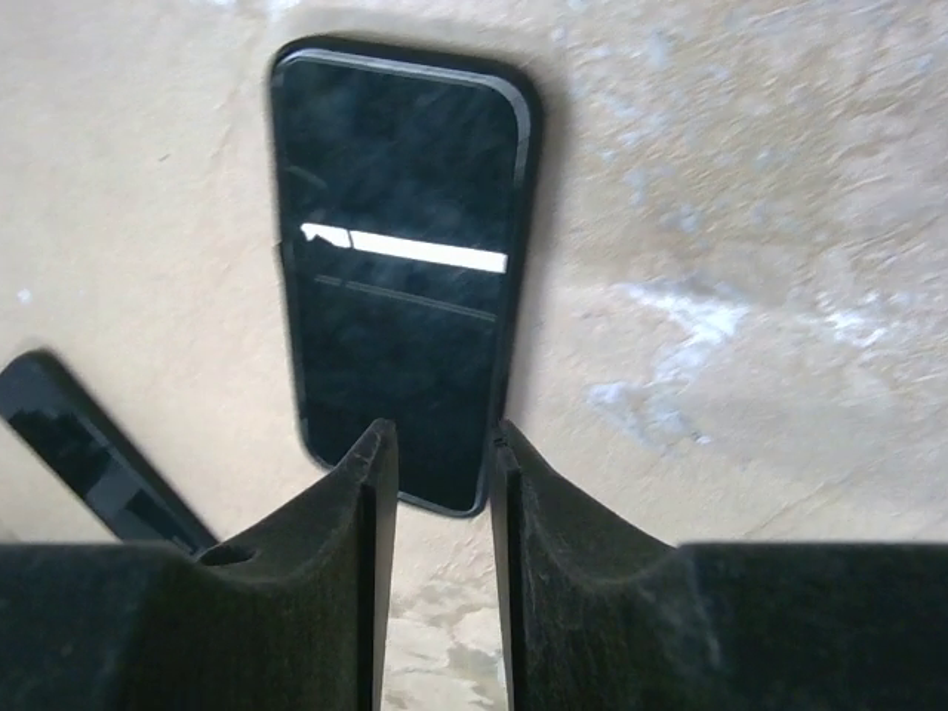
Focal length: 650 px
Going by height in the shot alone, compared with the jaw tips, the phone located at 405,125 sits higher.
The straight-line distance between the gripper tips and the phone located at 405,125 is 78 mm.
